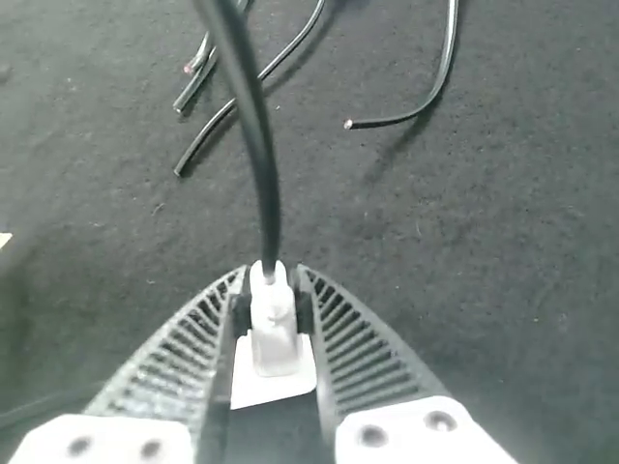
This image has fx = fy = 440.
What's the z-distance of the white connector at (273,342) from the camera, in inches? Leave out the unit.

4.8

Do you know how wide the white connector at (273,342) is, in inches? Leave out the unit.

0.5

